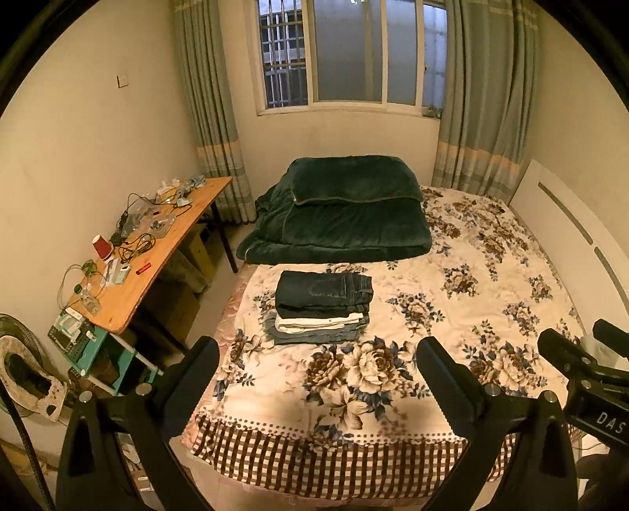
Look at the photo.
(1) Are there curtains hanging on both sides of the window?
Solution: Yes, there are.
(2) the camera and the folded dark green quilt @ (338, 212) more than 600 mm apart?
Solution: yes
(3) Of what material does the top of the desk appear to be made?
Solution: The desk's top appears to be made of wood.
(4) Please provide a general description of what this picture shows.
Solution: The picture shows a bedroom viewed from above, with folded items resting on a bed, a cluttered desk along the left wall, a curtained window at the back, and black robotic gripper parts in the foreground.
